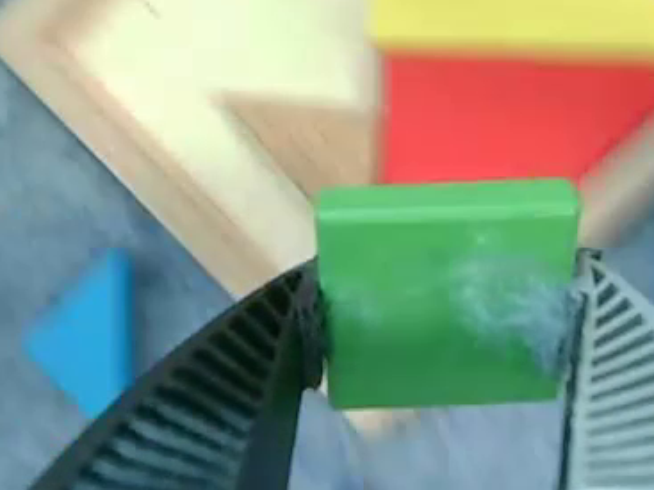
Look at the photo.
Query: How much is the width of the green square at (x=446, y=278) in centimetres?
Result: 3.5
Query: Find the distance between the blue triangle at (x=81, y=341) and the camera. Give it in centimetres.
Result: 18.7
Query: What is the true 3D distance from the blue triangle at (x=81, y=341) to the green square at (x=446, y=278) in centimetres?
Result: 11.0
